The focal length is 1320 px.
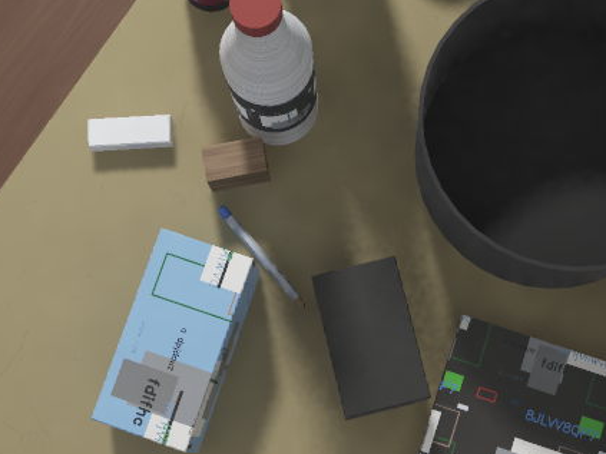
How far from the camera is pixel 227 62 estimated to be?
2.732ft

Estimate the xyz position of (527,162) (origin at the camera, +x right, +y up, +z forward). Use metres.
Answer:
(0.164, 0.047, 0.962)

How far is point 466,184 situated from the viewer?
0.96 metres

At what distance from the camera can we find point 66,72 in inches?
65.89

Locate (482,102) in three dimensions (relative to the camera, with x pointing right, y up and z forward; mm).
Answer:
(132, 92, 971)

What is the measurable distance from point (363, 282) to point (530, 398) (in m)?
0.15

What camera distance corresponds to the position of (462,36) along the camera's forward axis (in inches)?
35.67

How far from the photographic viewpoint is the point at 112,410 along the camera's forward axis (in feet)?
2.87

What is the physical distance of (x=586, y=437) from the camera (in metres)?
0.92

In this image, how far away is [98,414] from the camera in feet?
2.87

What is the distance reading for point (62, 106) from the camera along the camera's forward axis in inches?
38.84
